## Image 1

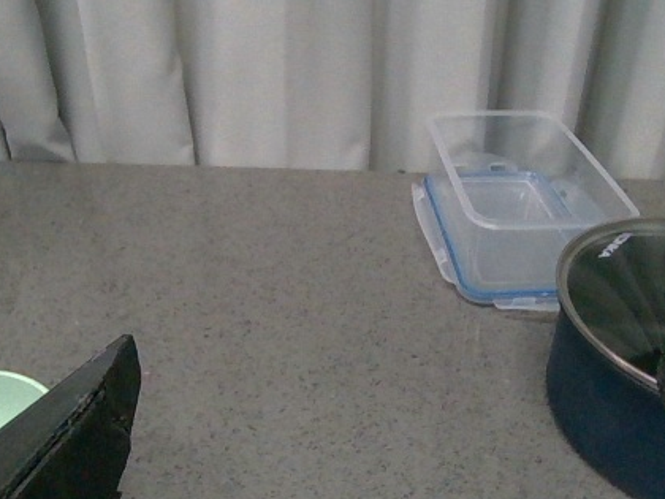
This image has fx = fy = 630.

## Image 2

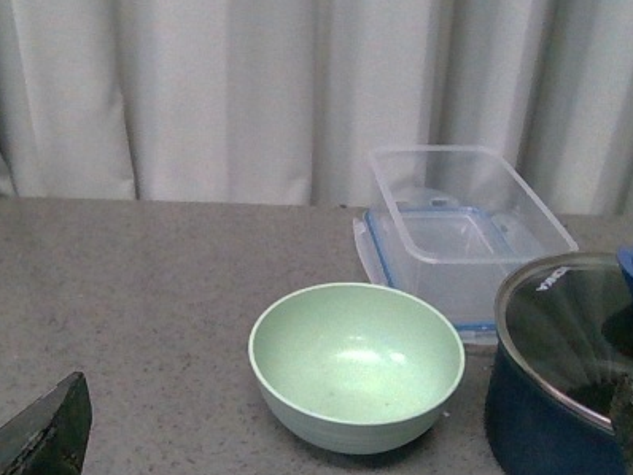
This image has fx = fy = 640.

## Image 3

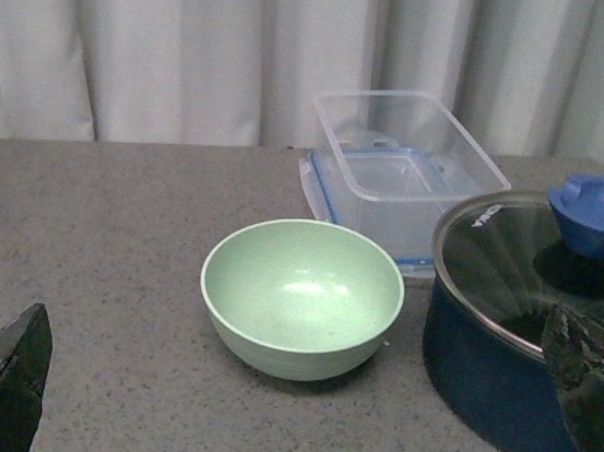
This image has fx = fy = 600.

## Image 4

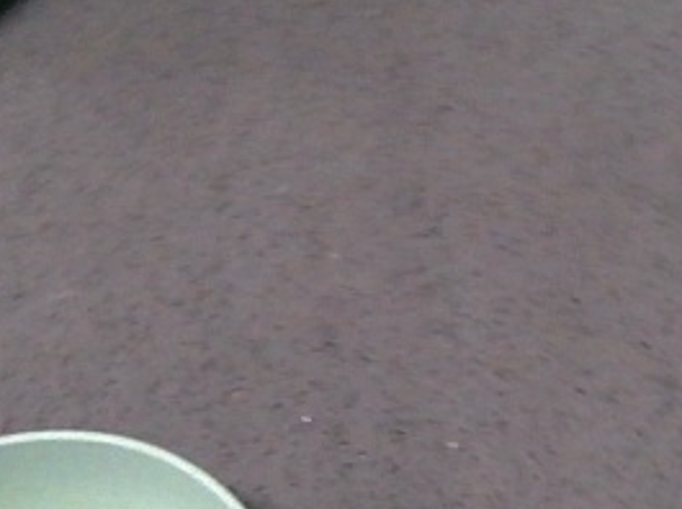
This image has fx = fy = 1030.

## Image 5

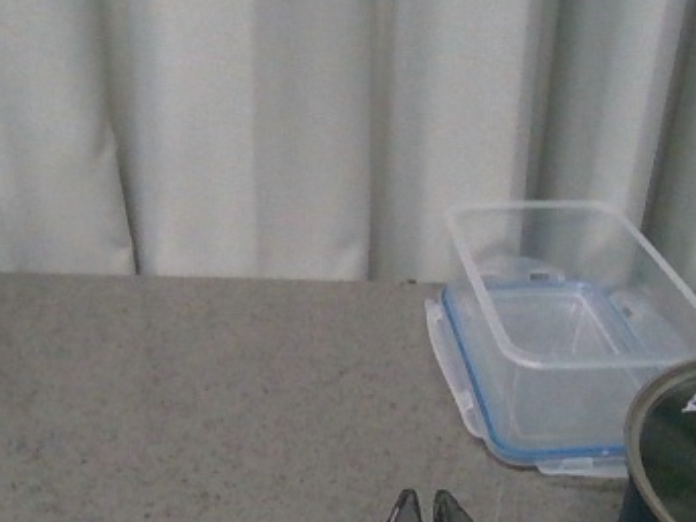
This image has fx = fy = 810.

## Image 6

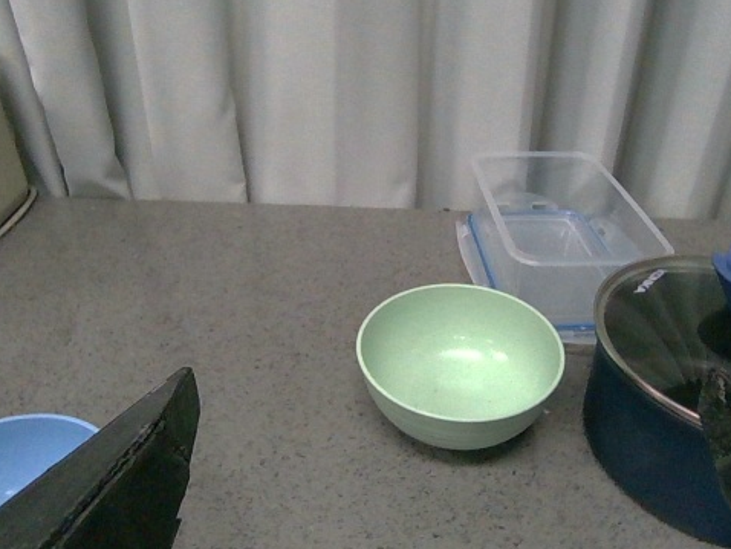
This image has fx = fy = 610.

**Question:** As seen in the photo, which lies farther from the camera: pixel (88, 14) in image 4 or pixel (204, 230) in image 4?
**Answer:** pixel (88, 14) in image 4

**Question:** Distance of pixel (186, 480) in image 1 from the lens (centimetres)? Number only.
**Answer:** 36.5

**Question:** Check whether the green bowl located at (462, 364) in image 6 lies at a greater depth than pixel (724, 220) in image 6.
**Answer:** No.

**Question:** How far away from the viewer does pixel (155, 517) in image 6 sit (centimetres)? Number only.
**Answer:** 8.8

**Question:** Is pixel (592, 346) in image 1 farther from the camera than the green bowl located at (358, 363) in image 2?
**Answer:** No.

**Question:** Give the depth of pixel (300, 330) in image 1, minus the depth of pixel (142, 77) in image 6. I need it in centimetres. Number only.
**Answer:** -13.5

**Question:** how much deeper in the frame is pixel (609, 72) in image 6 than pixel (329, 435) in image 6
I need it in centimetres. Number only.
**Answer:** 19.2

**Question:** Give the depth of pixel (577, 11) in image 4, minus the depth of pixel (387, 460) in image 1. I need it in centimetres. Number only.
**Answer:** 11.2

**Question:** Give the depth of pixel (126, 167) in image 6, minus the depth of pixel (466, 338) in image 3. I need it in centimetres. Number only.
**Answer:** 33.9

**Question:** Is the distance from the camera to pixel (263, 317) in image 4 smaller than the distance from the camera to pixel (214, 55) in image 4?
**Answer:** Yes.

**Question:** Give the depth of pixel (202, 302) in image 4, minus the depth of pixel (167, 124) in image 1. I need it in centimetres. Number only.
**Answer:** -25.9

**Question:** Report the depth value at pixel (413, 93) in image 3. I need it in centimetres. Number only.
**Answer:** 67.1

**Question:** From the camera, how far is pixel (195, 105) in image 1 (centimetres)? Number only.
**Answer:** 65.3

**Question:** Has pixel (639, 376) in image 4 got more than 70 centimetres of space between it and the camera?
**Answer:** No.

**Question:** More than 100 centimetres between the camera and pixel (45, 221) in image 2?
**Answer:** No.

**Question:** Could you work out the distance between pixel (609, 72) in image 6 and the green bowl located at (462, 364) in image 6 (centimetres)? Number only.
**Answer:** 35.8

